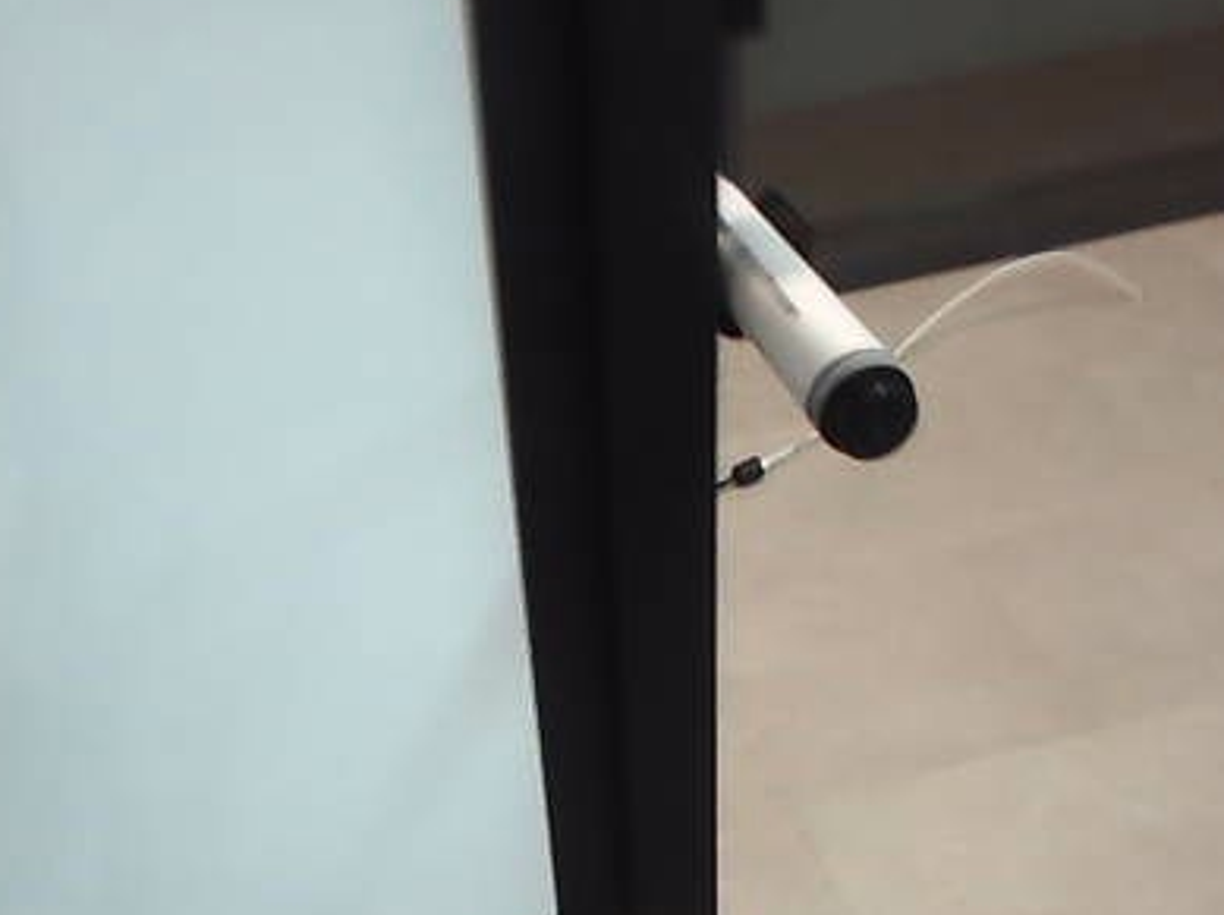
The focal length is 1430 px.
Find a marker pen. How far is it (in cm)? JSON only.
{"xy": [800, 341], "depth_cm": 22.6}
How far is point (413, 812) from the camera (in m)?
0.323
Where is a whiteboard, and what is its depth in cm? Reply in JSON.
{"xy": [14, 466], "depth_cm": 25.1}
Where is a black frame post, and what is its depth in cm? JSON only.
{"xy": [637, 624], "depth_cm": 28.9}
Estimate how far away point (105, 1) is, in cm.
21.2
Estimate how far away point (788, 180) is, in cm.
192.0
